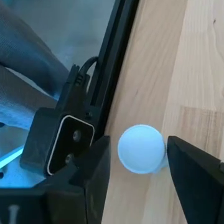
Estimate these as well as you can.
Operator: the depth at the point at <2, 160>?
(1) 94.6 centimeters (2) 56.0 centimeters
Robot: (1)
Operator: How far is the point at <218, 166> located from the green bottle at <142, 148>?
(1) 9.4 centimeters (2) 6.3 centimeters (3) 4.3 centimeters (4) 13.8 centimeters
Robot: (3)
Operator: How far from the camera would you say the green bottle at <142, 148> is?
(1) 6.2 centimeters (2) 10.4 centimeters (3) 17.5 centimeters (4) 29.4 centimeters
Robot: (2)
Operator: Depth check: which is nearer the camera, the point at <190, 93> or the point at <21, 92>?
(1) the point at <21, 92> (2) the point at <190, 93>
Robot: (2)
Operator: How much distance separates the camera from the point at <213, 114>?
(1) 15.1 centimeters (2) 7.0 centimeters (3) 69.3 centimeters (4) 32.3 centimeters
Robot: (1)
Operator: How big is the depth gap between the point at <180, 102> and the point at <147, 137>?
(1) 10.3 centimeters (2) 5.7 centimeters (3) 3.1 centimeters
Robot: (2)
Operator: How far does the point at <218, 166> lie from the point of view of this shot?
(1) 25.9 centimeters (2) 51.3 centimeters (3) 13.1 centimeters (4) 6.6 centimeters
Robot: (4)
